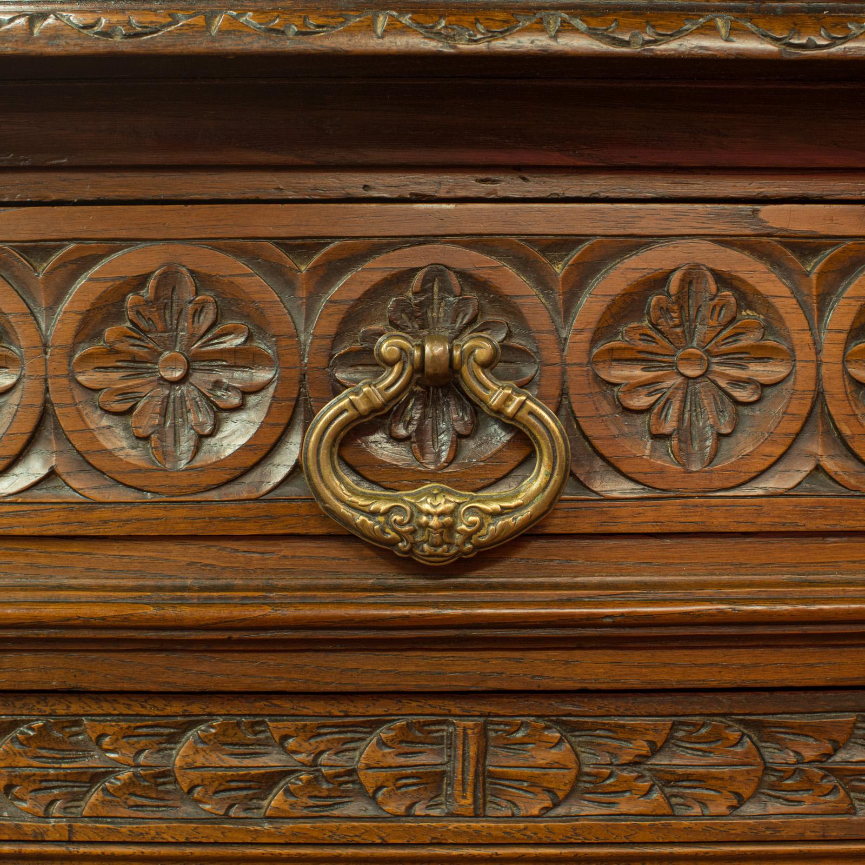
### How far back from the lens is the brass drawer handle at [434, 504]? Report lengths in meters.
The brass drawer handle at [434, 504] sits about 0.35 meters away.

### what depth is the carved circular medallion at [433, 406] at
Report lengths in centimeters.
36 centimeters.

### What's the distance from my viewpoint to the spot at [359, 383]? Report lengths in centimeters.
Its depth is about 35 centimeters.

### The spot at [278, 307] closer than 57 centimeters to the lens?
Yes

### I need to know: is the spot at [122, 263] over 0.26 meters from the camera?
Yes

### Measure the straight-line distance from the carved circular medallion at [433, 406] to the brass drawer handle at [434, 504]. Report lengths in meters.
0.03 meters or so.

